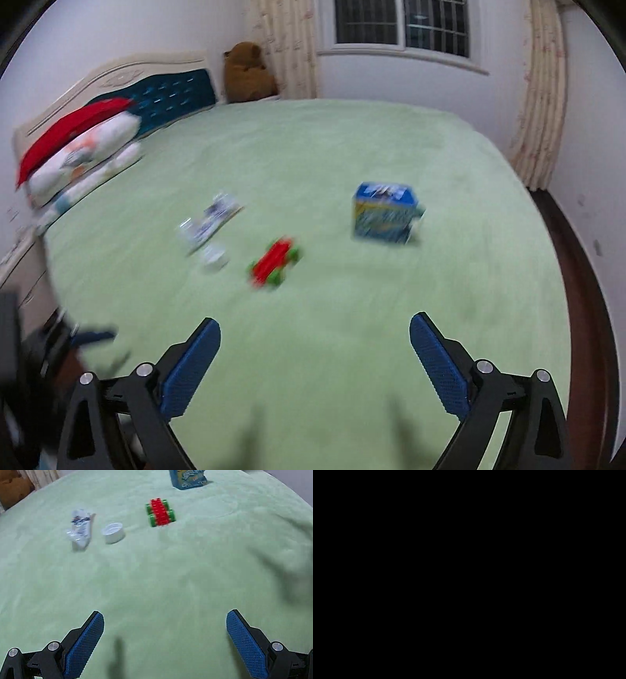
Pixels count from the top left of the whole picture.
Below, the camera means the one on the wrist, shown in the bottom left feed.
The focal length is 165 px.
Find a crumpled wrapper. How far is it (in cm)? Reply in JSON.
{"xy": [80, 529], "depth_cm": 25.2}
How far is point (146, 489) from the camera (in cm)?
37.8
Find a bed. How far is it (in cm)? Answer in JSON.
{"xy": [164, 582], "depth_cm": 17.1}
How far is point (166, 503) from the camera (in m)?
0.263
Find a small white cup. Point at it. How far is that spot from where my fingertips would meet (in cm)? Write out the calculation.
Where the fingertips would meet: at (163, 613), depth ≈ 13.1 cm
Small white cup: at (113, 532), depth ≈ 22.9 cm
Forward = object depth − fingertip depth = 22.9 − 13.1 = 9.8 cm
Right of the fingertips ≈ -7.2 cm
Down from the fingertips ≈ -8.9 cm
Total distance = √(forward² + right² + down²) = √(9.8² + (-7.2)² + (-8.9)²) = 15.1 cm
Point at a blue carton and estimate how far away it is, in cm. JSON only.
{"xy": [188, 475], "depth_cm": 31.7}
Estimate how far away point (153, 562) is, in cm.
19.3
